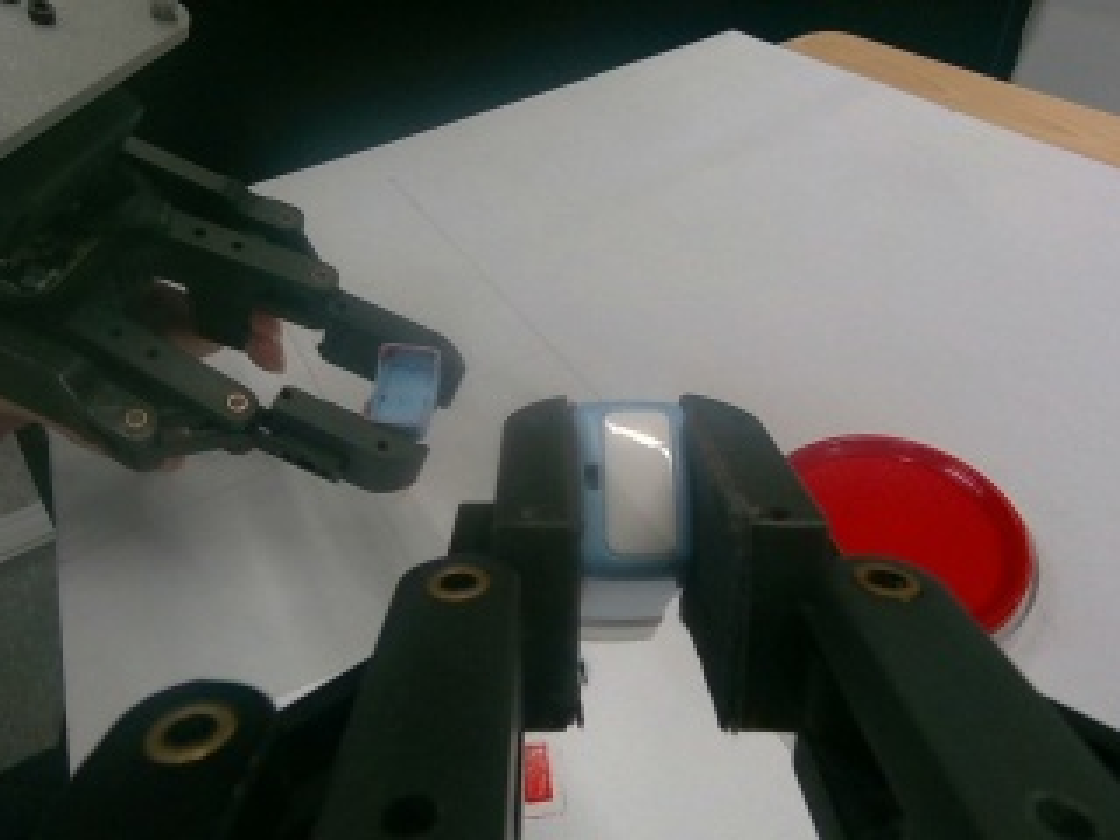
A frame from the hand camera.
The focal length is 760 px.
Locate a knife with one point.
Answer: Knife not visible.
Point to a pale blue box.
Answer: (628, 502)
